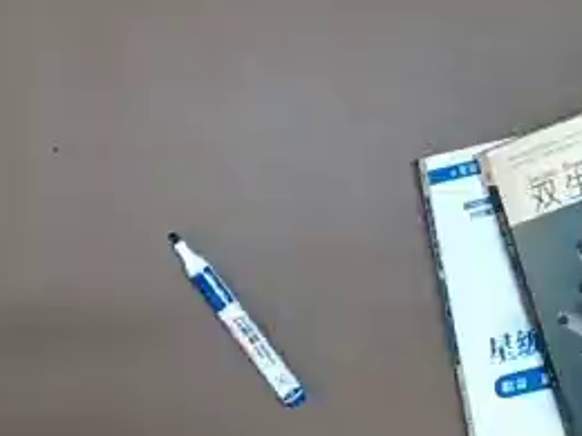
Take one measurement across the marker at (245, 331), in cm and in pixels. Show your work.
True size ~ 13.7 cm
Edges: (171, 233), (299, 403)
Size in pixels = sqrt((299 - 171)**2 + (403 - 233)**2) = 213 px
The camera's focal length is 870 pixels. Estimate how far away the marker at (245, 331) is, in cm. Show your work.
Distance = focal length * true size / size in pixels = 870 * 13.7 / 213 = 56.0 cm
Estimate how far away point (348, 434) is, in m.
0.577
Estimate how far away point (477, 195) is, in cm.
54.5
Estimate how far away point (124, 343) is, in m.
0.564
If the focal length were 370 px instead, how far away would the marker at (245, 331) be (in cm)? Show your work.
Distance = focal length * true size / size in pixels = 370 * 13.7 / 213 = 23.8 cm
